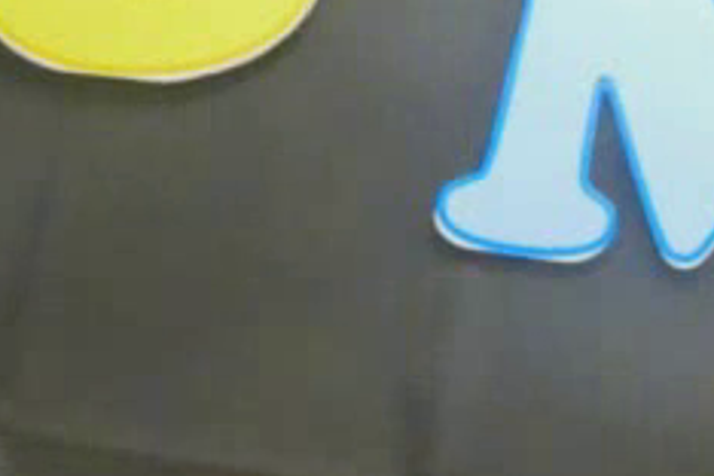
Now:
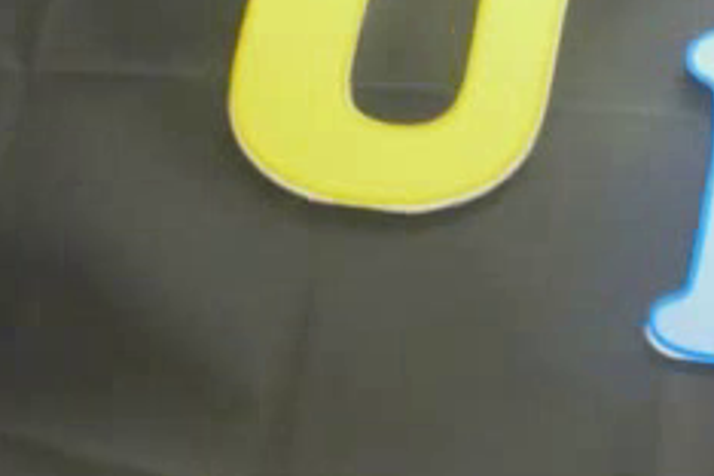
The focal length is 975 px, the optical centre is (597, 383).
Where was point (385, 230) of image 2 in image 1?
[139, 104]
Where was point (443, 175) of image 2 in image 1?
[208, 38]
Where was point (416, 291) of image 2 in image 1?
[171, 174]
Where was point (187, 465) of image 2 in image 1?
out of view
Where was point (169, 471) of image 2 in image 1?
out of view
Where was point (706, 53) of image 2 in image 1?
out of view
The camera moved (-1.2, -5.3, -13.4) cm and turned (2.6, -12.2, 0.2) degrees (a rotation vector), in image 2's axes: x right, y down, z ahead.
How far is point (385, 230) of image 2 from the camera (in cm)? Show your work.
Same point in image 1: (139, 104)
Lens distortion: too large to triangulate
Estimated depth ≈ 85.3 cm
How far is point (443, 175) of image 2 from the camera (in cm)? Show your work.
Same point in image 1: (208, 38)
Lens distortion: too large to triangulate
Estimated depth ≈ 86.3 cm
